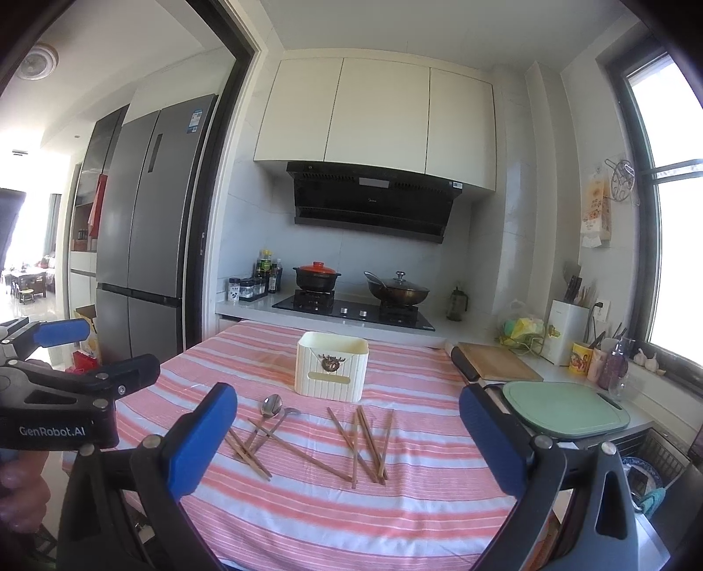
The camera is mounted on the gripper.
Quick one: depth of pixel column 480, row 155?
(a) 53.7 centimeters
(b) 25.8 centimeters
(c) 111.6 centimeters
(c)

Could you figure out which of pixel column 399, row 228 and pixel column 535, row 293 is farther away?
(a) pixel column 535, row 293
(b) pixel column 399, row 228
(b)

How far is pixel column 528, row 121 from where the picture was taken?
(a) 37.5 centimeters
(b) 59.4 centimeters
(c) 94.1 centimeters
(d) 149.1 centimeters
(c)

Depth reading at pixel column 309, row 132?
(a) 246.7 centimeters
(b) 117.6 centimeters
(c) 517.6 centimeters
(b)

